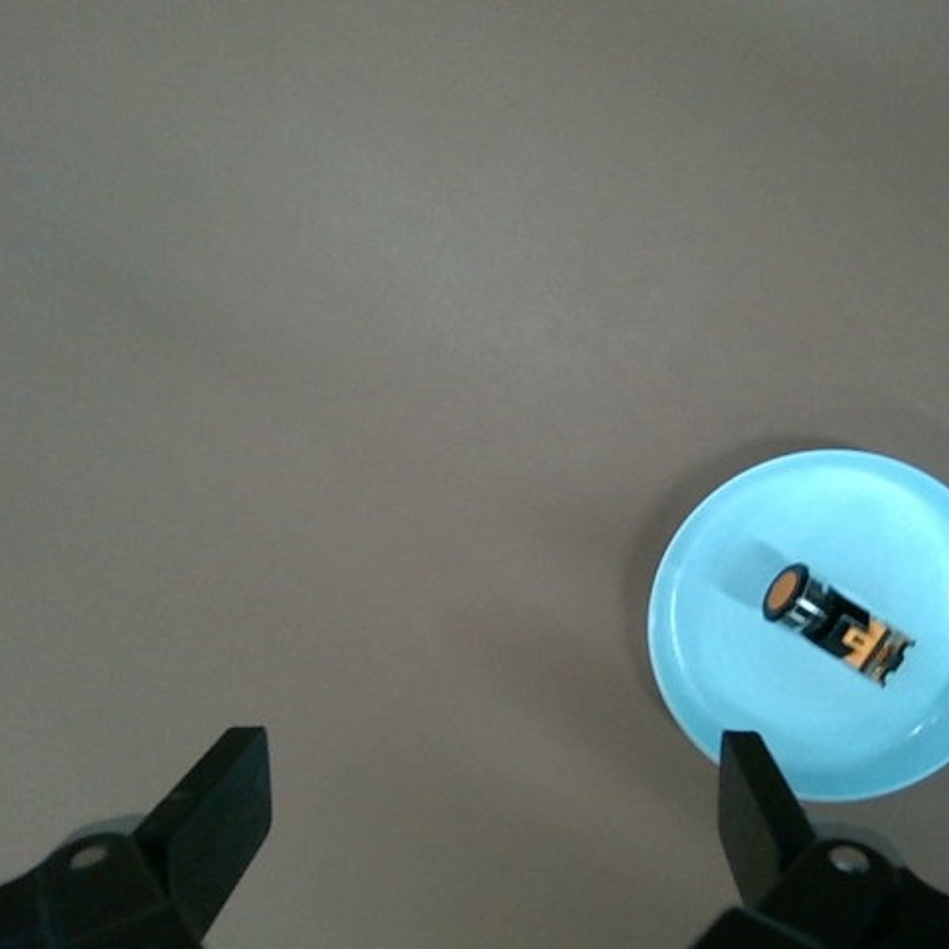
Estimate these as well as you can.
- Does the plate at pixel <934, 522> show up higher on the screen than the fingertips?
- Yes.
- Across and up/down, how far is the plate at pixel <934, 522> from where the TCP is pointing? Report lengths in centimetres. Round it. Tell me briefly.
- Move 21 cm right and 2 cm up.
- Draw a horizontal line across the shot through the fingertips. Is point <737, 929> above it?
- No.
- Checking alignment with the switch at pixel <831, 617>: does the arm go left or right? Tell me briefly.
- Right, as far as I can tell.
